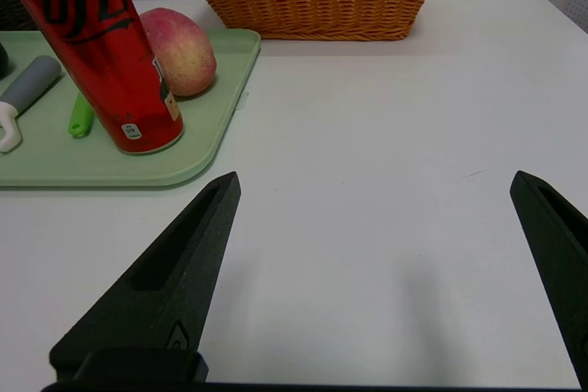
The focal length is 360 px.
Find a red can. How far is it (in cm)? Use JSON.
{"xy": [92, 30], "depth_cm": 20.9}
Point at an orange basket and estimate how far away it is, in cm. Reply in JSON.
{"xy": [283, 19], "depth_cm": 41.5}
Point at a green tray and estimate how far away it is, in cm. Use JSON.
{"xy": [54, 159], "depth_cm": 27.2}
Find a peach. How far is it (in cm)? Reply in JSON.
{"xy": [179, 42], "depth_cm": 29.9}
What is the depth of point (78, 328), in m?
0.07
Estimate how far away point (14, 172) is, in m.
0.26
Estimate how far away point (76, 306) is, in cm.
18.6
